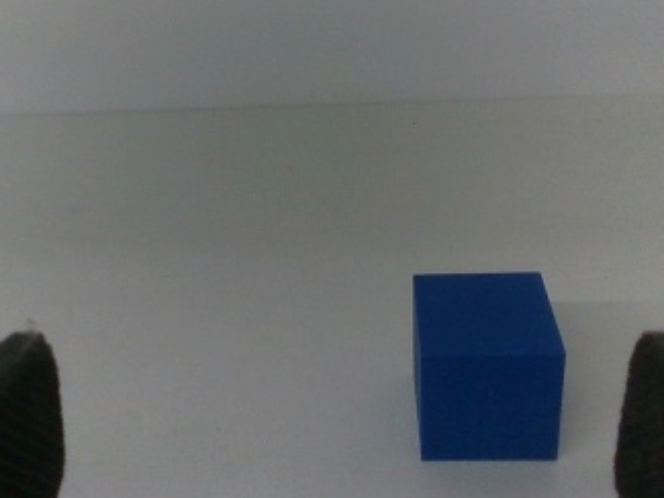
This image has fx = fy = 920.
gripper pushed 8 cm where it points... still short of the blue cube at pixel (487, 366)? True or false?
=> true
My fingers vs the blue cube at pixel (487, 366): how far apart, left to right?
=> 6.0 cm to the right
